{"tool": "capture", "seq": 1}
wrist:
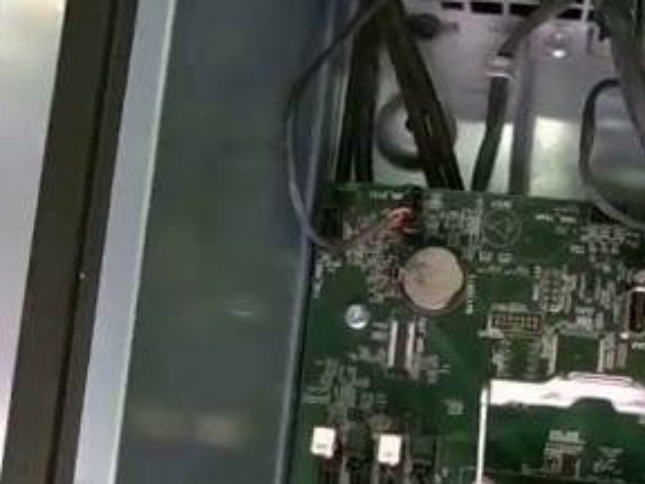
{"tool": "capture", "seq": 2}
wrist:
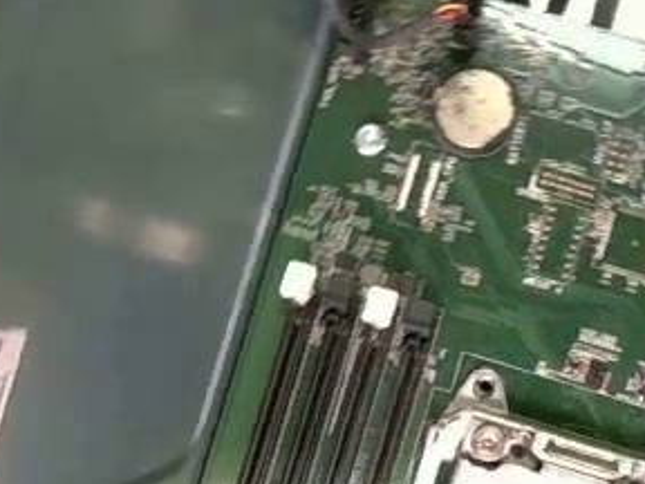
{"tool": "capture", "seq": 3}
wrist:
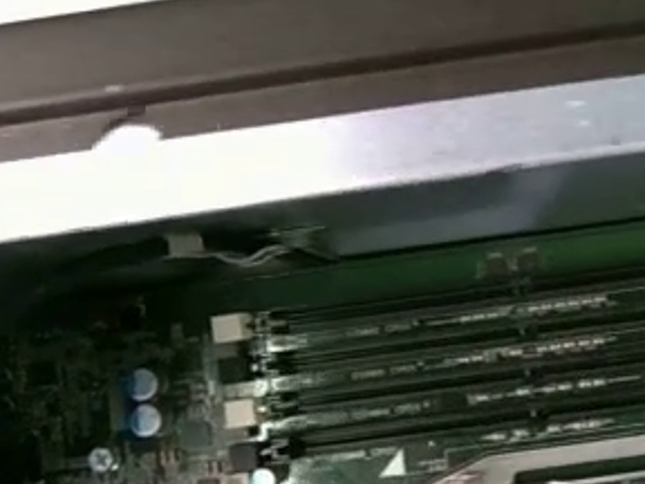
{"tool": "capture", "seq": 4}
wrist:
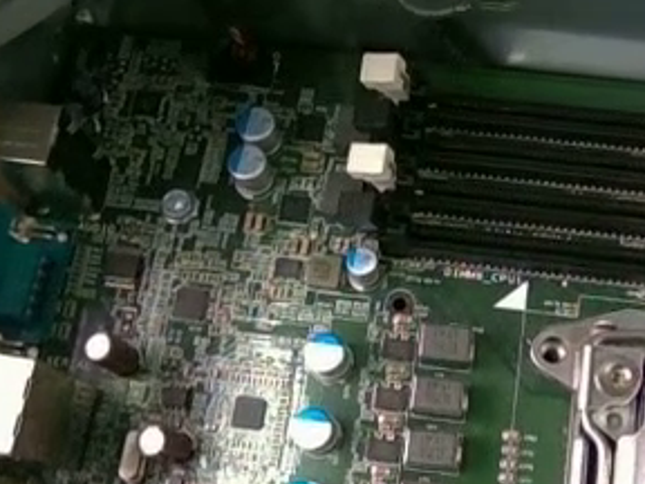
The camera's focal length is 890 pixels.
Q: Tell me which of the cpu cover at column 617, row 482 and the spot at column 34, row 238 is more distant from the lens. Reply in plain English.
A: Of the pair the cpu cover at column 617, row 482 and the spot at column 34, row 238, the one farther out is the spot at column 34, row 238.
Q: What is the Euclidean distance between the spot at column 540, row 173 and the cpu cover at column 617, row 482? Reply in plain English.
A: The spot at column 540, row 173 and the cpu cover at column 617, row 482 are 7 cm apart.
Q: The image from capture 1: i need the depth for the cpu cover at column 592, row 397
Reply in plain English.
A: The cpu cover at column 592, row 397 appears at a camera distance of 27 cm.
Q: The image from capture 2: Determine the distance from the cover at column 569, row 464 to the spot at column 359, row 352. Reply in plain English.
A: Measured point to point, the cover at column 569, row 464 and the spot at column 359, row 352 are 6 cm apart.
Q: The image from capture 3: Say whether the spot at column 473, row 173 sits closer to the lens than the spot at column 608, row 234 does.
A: yep
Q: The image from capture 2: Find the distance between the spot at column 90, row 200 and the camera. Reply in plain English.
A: The z-distance from the camera to the spot at column 90, row 200 is 14 cm.
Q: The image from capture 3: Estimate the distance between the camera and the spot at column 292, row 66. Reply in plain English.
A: The distance from the camera to the spot at column 292, row 66 is 8 cm.
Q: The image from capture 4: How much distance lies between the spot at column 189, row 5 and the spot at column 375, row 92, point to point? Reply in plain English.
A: As the crow flies, the spot at column 189, row 5 to the spot at column 375, row 92 is 4 cm.
